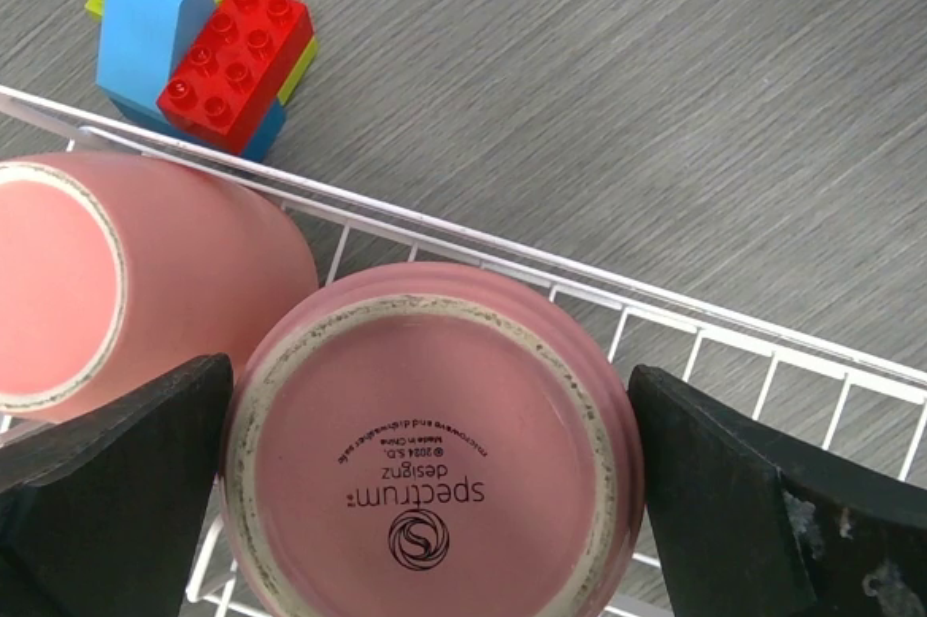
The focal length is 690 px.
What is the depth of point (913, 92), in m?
0.273
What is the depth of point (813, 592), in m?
0.077
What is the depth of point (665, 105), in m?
0.283
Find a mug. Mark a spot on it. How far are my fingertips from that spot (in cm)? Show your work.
Where the fingertips would meet: pixel (424, 381), depth: about 14.9 cm
Mug: pixel (432, 471), depth: about 12.3 cm
Forward = object depth - fingertip depth = 12.3 - 14.9 = -2.6 cm
Right of the fingertips: about 0.2 cm
Down from the fingertips: about 1.3 cm
Distance = sqrt(forward^2 + right^2 + down^2) = sqrt((-2.6)^2 + 0.2^2 + 1.3^2) = 2.9 cm
